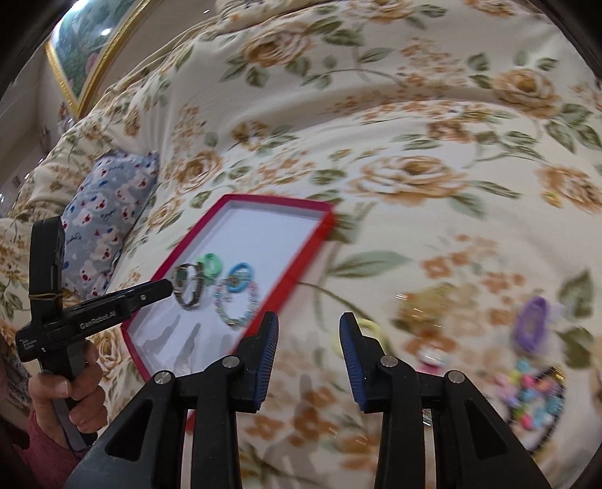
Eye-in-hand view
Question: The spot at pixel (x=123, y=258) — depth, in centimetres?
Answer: ~53.4 centimetres

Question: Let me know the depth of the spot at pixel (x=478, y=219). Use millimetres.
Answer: ~192 millimetres

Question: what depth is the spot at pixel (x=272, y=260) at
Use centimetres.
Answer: ~27.4 centimetres

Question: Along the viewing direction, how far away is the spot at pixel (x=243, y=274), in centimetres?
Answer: ~26.8 centimetres

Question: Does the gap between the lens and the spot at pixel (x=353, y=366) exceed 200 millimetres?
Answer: nope

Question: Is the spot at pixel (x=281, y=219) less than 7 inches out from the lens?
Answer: nope

